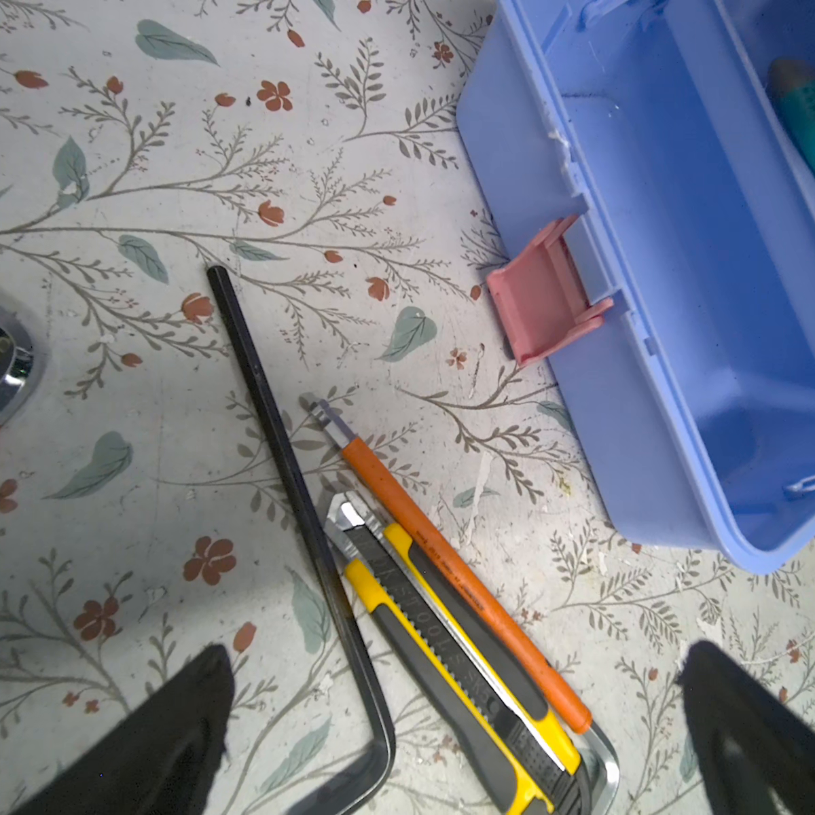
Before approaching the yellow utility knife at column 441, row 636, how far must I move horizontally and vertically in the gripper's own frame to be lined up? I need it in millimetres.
Left by 5 millimetres, down by 72 millimetres.
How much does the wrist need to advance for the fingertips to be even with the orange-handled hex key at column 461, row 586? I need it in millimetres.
About 81 millimetres.
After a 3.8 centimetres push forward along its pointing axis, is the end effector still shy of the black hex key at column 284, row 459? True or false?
True.
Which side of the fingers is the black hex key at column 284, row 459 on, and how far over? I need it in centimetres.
Left by 6.6 centimetres.
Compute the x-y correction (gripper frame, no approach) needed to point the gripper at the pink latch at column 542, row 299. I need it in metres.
Right by 0.043 metres, up by 0.032 metres.
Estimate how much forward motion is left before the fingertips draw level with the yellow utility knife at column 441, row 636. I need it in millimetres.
About 66 millimetres.
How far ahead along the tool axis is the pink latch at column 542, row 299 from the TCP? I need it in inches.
About 6.2 inches.
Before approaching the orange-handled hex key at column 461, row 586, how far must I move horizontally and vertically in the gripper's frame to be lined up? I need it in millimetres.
Right by 3 millimetres, down by 63 millimetres.
